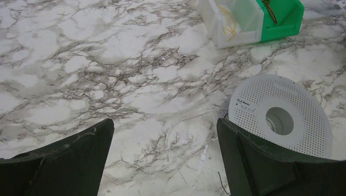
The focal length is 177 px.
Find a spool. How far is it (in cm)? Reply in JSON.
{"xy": [281, 116], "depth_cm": 35.3}
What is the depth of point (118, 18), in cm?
47.1
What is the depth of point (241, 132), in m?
0.11
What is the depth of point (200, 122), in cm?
37.9
